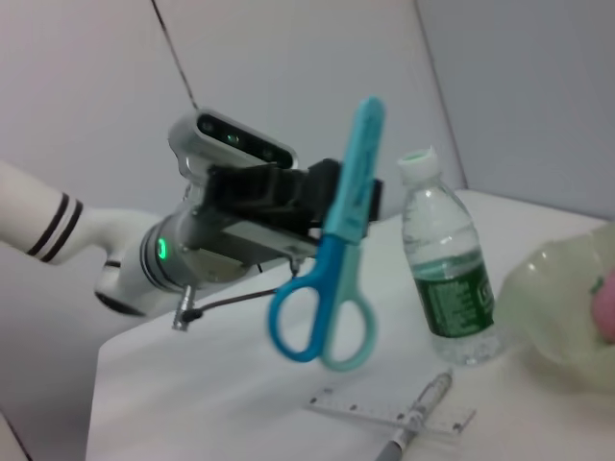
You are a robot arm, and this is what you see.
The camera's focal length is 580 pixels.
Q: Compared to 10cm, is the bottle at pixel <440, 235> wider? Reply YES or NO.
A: NO
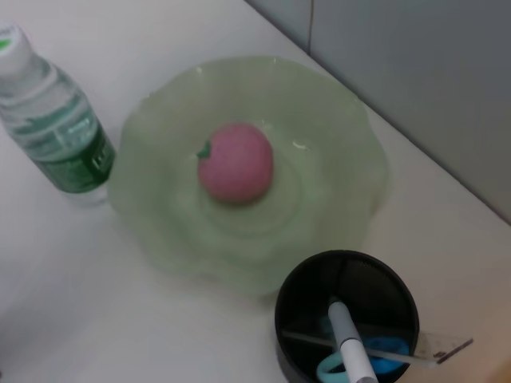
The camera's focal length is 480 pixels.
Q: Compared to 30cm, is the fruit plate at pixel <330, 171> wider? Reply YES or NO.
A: NO
